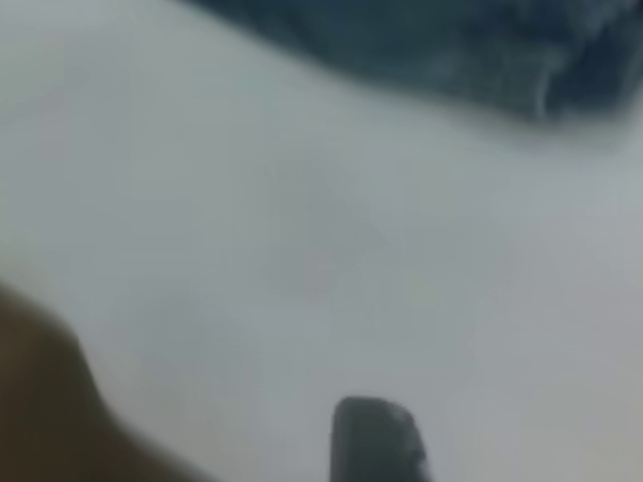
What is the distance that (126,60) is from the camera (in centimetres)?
59.5

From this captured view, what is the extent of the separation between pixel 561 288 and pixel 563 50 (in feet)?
0.346

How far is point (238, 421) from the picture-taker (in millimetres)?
489

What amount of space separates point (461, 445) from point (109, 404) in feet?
0.465

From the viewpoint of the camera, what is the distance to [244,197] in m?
0.548

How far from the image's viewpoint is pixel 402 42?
568 mm

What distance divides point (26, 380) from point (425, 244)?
101.4 cm

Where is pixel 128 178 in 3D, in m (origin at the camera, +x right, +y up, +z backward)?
(-0.090, 0.029, -0.555)

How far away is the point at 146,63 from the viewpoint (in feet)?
1.948

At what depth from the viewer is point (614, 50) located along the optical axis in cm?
54.9

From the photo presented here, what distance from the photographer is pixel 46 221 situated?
0.542 metres

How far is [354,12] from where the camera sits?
1.900 feet

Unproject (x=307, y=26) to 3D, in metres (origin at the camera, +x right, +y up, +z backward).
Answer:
(-0.006, 0.106, -0.586)

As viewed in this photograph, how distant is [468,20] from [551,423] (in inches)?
7.44

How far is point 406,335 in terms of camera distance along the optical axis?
51.0 cm

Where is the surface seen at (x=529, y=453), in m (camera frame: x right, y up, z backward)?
(0.080, -0.082, -0.484)

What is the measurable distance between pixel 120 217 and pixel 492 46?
18.7 cm

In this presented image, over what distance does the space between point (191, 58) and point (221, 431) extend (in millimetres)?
202
